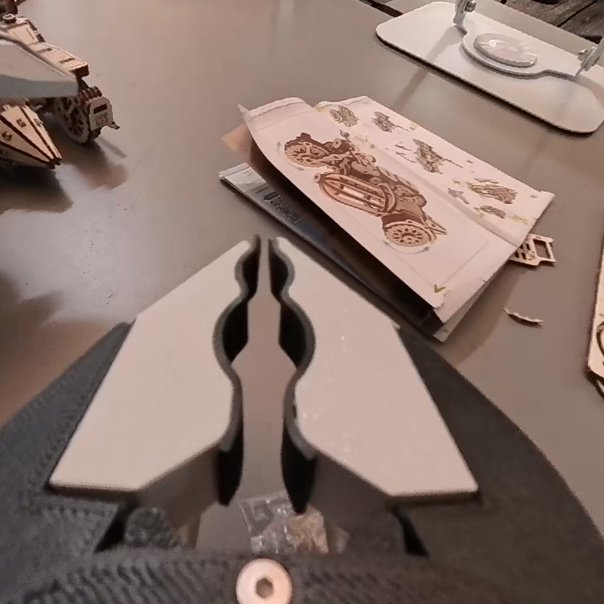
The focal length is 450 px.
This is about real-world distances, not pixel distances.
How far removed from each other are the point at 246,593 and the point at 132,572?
13 mm

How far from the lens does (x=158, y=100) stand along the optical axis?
0.31m

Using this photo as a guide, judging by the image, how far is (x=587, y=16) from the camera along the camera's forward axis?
2805 mm

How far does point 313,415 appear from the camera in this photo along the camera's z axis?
0.251 feet

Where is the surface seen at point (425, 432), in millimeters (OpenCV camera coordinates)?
(19, 21, 75)

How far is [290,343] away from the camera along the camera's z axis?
4.25 inches

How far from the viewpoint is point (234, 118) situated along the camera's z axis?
12.54 inches

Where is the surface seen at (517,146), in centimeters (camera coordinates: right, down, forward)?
(17.0, -12.6, 36.7)

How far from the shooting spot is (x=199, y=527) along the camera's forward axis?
0.16 metres

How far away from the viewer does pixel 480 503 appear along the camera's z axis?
0.07m

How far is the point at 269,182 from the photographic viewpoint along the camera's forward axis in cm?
25.7

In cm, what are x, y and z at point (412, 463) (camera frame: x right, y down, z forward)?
(1.6, 2.4, 7.0)

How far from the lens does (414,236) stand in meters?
0.24
